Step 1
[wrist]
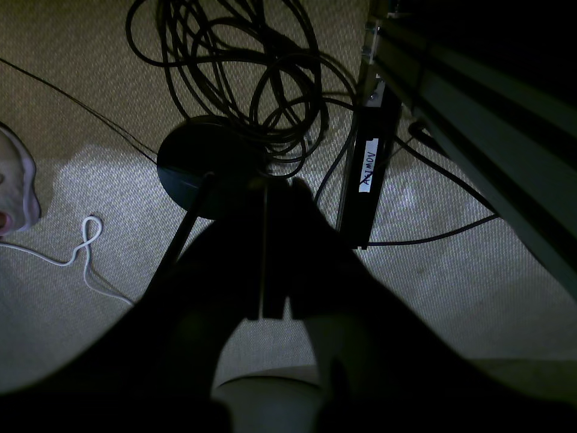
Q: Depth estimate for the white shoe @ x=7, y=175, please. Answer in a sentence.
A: I'd say 783 mm.
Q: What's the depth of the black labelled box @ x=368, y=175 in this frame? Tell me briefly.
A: Close to 764 mm.
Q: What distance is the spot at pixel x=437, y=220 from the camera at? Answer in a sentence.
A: It's 849 mm away.
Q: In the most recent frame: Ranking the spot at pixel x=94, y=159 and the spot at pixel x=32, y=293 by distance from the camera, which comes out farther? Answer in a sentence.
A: I'd go with the spot at pixel x=32, y=293.
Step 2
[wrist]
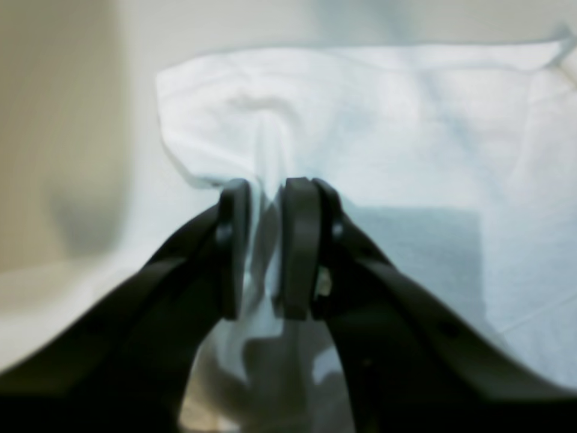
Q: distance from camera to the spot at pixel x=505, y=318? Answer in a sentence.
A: The depth is 127 mm.
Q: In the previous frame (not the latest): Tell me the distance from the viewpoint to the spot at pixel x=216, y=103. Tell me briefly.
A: Roughly 719 mm.
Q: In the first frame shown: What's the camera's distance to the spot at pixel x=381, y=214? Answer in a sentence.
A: It's roughly 843 mm from the lens.
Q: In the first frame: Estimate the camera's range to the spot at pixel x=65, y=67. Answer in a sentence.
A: The spot at pixel x=65, y=67 sits about 684 mm away.
